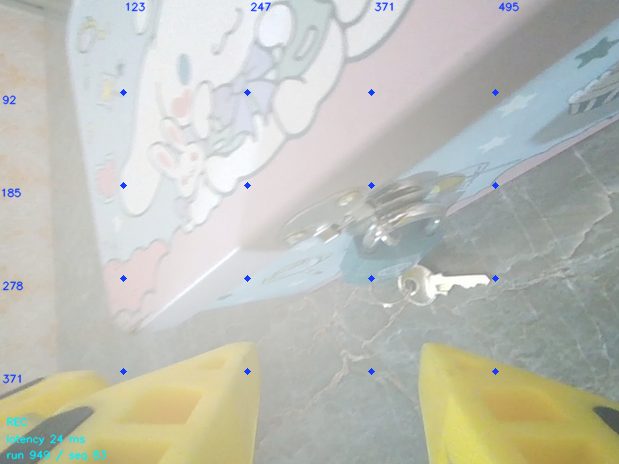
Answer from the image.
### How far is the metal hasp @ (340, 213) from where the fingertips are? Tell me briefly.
About 36 millimetres.

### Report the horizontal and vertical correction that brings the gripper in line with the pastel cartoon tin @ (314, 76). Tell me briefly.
Adjust 4 millimetres left and 63 millimetres up.

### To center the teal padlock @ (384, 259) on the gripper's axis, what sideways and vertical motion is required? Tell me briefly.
Move the gripper 12 millimetres right and 13 millimetres up.

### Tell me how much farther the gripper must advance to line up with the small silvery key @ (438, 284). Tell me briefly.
Close to 39 millimetres.

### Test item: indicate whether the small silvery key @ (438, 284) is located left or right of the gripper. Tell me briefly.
Right, that's it.

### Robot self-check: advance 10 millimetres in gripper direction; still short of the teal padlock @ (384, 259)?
Yes.

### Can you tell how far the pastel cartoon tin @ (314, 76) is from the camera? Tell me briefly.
That's 66 millimetres.

